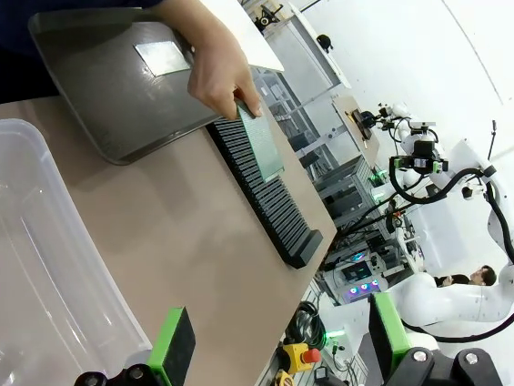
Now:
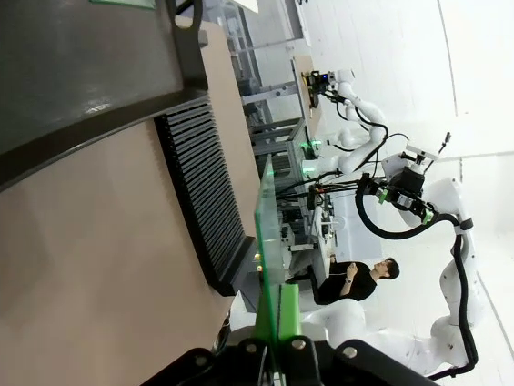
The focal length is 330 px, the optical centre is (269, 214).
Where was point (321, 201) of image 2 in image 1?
[400, 223]
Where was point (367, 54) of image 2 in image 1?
[403, 77]
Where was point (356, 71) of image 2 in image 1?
[399, 97]
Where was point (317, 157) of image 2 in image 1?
[384, 183]
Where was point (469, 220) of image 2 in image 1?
[491, 167]
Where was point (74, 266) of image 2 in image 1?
[182, 228]
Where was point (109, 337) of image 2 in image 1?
[209, 276]
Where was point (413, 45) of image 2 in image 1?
[439, 54]
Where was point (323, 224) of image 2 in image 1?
[406, 242]
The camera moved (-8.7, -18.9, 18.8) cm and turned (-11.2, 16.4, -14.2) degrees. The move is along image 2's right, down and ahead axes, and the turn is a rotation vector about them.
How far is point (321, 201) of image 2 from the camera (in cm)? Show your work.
Same point in image 1: (400, 223)
Lens distortion: too large to triangulate
Estimated depth ≈ 263.3 cm
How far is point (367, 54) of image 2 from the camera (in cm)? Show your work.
Same point in image 1: (403, 77)
Lens distortion: too large to triangulate
Estimated depth ≈ 368.8 cm
